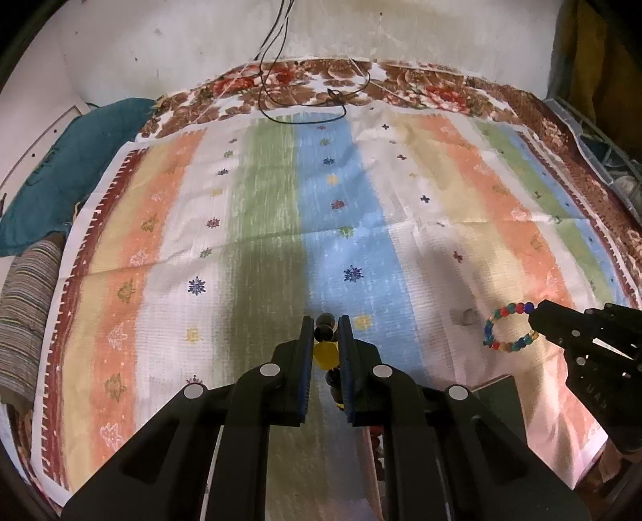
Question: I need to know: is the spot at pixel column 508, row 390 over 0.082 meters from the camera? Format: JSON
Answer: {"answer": true}

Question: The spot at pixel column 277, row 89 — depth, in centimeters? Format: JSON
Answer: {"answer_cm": 59.2}

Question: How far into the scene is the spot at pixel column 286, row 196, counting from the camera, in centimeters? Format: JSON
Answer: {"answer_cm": 35.6}

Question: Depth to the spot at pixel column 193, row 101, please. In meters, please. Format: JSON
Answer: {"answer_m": 0.570}

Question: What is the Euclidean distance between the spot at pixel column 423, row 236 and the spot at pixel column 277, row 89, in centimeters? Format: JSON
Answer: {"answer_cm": 62.8}

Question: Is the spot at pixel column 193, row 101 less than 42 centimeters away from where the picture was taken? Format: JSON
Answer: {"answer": false}

